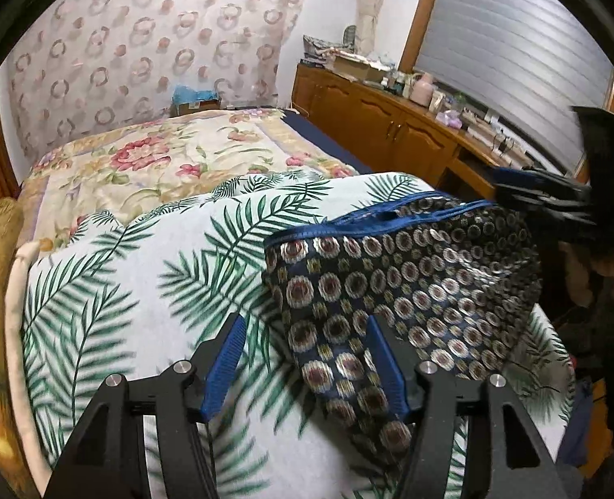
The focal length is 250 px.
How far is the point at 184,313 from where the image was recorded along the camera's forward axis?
0.500 ft

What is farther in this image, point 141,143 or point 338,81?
point 338,81

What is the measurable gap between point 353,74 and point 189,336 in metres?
1.859

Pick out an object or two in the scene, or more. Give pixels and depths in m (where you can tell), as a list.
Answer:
- palm-leaf cover (149, 277): 0.162 m
- blue hem (372, 225)

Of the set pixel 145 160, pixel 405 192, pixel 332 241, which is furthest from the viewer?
pixel 145 160

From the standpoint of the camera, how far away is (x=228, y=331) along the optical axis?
10.0 cm

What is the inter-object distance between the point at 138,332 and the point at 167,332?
0.022m

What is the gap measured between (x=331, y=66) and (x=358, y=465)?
6.774 feet

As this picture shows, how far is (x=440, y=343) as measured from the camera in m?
0.149

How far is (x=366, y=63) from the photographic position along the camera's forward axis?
131.5 cm

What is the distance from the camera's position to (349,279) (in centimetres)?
14.8

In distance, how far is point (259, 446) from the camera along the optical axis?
0.355ft

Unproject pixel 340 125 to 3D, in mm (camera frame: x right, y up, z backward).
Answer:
(244, 911, -1669)

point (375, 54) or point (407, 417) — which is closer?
point (407, 417)

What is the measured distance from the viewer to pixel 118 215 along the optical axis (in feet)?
1.704

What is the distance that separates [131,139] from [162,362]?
1120mm

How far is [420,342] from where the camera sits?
0.149m

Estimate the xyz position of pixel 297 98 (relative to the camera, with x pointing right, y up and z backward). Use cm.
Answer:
(-7.9, 132.7, -191.5)
